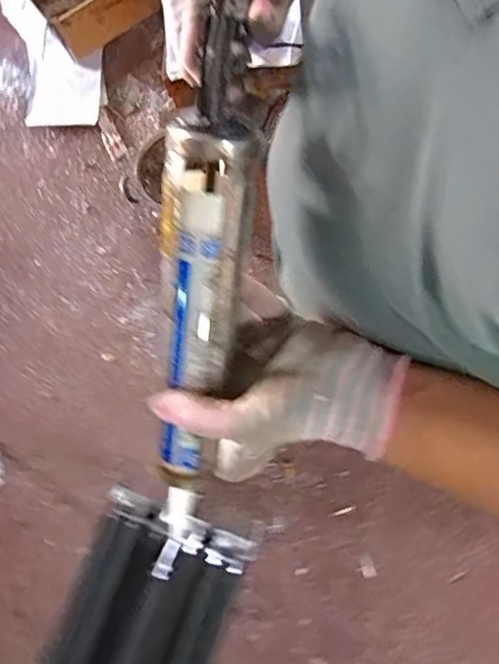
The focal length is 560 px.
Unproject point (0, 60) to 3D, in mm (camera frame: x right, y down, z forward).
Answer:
(-758, -827, 1610)

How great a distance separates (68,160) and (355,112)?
4.779 feet

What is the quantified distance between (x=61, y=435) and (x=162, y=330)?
1.236 feet

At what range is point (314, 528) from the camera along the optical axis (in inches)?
55.25

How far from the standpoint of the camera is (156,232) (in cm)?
150.6

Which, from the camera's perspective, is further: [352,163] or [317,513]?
[317,513]

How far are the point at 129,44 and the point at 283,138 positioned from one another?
1.486 metres

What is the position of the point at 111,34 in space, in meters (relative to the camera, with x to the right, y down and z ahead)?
(-0.388, -0.842, 1.498)

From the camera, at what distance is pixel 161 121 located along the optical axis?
1.552 m

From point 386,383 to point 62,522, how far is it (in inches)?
50.98

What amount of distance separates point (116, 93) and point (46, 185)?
0.347 metres

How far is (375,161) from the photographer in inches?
10.17

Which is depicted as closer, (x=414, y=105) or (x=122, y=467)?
(x=414, y=105)

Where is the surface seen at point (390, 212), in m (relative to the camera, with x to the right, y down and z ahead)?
(0.066, -0.057, 0.262)

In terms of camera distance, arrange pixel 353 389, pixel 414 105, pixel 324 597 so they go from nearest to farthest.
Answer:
pixel 414 105 < pixel 353 389 < pixel 324 597

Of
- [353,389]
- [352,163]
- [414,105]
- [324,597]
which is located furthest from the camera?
[324,597]

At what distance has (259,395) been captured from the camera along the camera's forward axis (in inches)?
13.63

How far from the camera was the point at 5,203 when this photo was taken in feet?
4.939

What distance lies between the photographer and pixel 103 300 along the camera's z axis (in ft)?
4.962

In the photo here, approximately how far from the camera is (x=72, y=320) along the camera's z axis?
1.503m

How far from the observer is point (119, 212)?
153.1 centimetres

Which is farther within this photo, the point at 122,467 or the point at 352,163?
the point at 122,467

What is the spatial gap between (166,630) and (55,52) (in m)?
1.590
